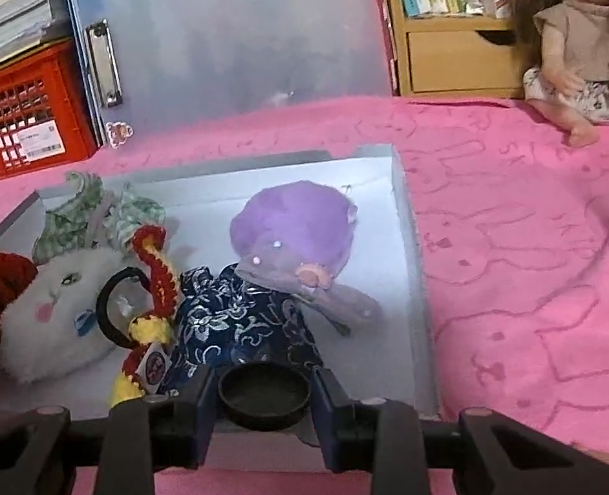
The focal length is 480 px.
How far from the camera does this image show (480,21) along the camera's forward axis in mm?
475

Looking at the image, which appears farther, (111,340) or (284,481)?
(111,340)

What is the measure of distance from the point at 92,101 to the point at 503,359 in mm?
524

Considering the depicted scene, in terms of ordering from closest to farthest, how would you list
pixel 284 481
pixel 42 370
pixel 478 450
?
pixel 478 450
pixel 284 481
pixel 42 370

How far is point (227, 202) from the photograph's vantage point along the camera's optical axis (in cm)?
35.0

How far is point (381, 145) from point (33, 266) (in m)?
0.245

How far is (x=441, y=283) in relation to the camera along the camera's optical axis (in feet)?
0.844

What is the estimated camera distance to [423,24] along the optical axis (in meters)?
0.488

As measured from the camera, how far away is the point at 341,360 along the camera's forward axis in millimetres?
217

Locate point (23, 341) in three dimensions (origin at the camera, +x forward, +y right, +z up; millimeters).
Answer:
(208, -139, -47)

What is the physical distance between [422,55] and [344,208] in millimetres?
316

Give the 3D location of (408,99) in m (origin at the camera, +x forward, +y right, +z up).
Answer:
(0.491, 0.113, 0.157)

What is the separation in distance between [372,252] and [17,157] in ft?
1.610

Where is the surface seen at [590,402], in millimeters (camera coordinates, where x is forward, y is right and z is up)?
(175, 126, -65)

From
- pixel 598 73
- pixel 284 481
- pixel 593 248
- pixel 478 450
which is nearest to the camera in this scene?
pixel 478 450

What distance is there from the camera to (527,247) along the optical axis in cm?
27.2

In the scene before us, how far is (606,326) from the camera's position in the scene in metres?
0.207

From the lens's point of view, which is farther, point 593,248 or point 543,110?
point 543,110

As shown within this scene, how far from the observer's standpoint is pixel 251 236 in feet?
0.840

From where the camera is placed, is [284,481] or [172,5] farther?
[172,5]

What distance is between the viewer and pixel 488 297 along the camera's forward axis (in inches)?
9.52

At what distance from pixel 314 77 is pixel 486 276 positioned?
12.96 inches

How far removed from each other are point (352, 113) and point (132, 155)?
0.242m
